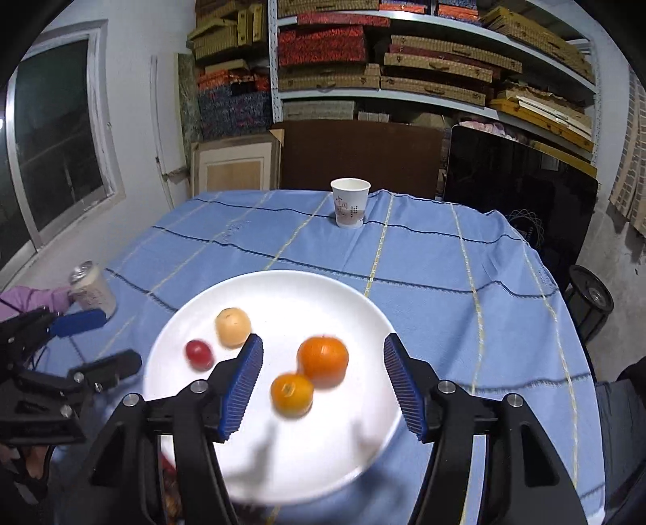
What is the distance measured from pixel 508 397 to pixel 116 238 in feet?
5.132

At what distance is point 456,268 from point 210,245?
43.8cm

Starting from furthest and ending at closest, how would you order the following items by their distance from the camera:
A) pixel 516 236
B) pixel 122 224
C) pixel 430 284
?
pixel 122 224 > pixel 516 236 > pixel 430 284

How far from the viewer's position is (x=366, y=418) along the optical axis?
7.44 inches

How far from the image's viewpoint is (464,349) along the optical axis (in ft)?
0.768

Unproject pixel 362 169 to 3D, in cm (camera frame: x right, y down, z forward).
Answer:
(19.1, -54.0, 117.9)

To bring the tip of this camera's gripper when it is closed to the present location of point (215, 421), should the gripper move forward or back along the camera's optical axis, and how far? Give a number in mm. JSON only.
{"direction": "back", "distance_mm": 68}

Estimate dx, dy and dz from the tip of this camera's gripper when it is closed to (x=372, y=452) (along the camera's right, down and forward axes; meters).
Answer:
(0.034, 0.095, 0.020)

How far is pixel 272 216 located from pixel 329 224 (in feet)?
0.426

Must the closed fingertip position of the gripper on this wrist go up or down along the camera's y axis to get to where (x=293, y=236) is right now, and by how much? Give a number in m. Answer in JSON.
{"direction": "up", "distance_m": 0.109}

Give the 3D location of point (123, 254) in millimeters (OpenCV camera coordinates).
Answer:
(-442, -46, 414)

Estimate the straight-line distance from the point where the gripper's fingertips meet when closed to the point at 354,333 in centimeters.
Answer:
13.9

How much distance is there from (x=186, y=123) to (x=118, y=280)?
1412 millimetres

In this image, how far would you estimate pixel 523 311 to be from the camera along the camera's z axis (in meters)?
0.279

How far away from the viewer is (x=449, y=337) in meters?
0.262

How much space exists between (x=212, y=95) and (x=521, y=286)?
1.804 m

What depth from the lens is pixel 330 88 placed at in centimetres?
99.5

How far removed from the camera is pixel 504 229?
435mm

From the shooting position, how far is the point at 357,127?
1.081 m

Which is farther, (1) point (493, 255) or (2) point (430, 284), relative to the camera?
(1) point (493, 255)

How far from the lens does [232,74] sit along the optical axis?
114.0 centimetres

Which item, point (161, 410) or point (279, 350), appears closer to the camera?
point (161, 410)

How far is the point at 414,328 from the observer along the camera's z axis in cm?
28.3

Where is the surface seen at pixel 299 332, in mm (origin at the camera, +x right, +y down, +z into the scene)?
(-28, 63, 271)

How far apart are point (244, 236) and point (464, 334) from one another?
403 millimetres

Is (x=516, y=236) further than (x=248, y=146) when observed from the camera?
No

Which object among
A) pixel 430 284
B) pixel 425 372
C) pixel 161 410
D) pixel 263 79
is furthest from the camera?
pixel 263 79
